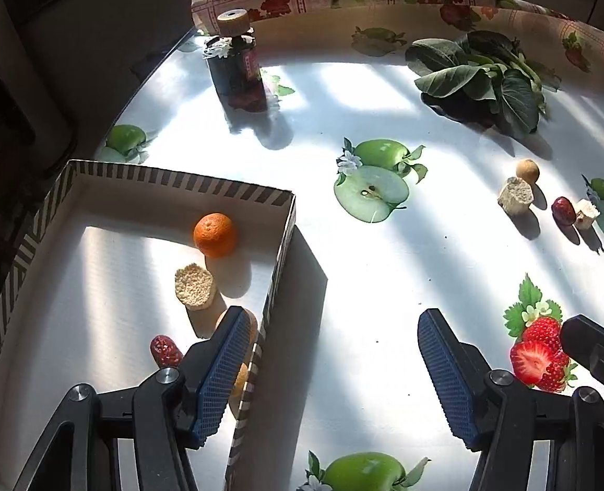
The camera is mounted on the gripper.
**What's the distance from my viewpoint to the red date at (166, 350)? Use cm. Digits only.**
18.5

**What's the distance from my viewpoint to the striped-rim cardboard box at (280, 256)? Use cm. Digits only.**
19.9

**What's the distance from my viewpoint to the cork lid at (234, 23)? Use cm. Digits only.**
26.6

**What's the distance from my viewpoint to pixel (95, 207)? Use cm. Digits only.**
25.4

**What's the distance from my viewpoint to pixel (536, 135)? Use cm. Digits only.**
27.4

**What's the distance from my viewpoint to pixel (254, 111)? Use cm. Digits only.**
31.3

